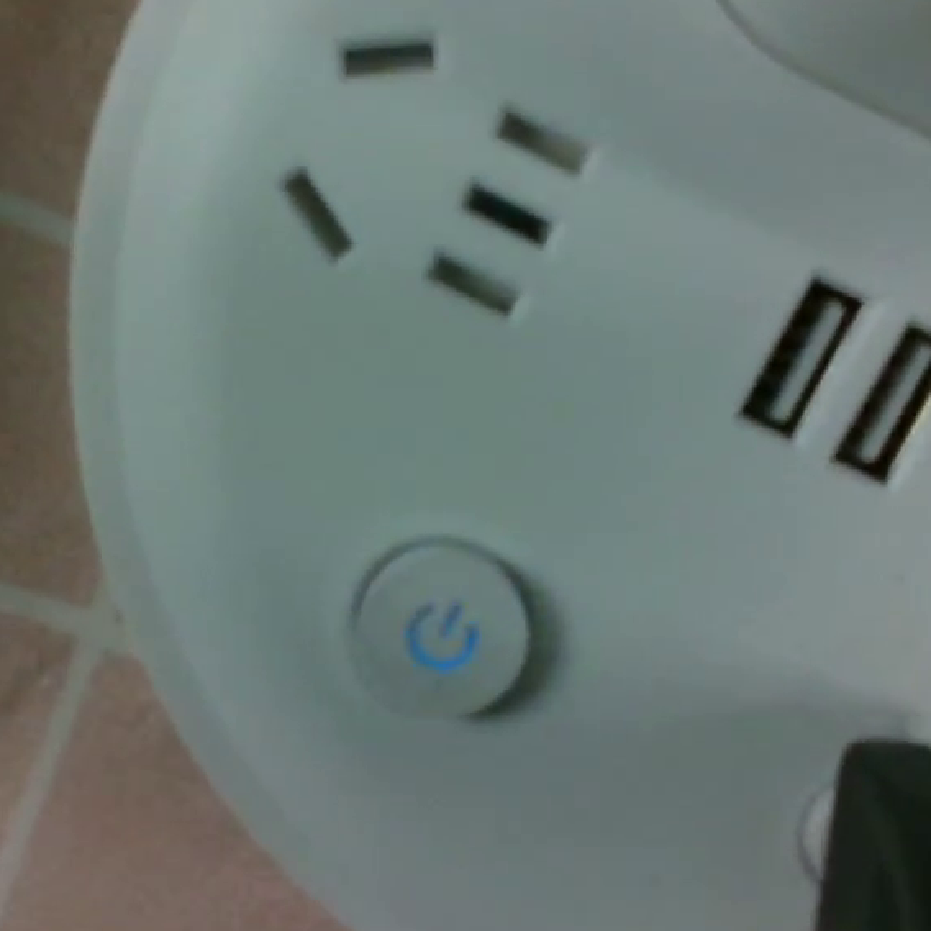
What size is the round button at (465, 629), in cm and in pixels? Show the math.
Actual span ≈ 1.5 cm
Edge pixels: (351, 629), (528, 629)
Span in the image = 528 - 351 = 177 px
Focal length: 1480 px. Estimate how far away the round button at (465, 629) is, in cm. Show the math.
Depth = focal length * actual span / span in the image = 1480 * 1.5 / 177 = 12.5 cm
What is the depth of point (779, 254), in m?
0.120
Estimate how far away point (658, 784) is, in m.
0.130
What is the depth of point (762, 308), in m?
0.121
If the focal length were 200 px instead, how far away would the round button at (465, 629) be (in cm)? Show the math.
Depth = focal length * actual span / span in the image = 200 * 1.5 / 177 = 1.7 cm
